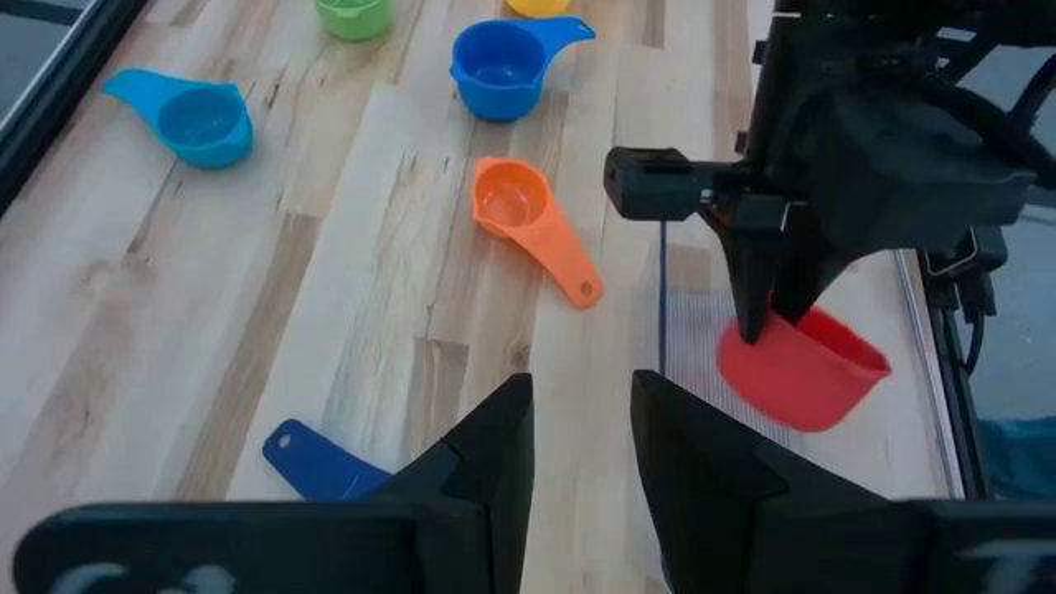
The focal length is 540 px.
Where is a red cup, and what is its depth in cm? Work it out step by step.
Pixel: (804, 373)
Edges: (762, 411), (832, 317)
Apparent size = sqrt((832 - 762)**2 + (411 - 317)**2) = 117 px
Physical size ~ 6.5 cm
Depth = focal length * physical size / apparent size = 540 * 6.5 / 117 = 30.0 cm
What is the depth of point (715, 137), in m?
0.491
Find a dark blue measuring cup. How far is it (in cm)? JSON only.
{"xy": [507, 48], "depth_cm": 47.4}
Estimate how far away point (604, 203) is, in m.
0.449
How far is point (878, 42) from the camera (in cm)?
20.4
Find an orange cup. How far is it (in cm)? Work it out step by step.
Pixel: (518, 215)
Edges: (475, 168), (596, 271)
Apparent size = sqrt((596 - 475)**2 + (271 - 168)**2) = 159 px
Physical size ~ 12.0 cm
Depth = focal length * physical size / apparent size = 540 * 12.0 / 159 = 40.8 cm
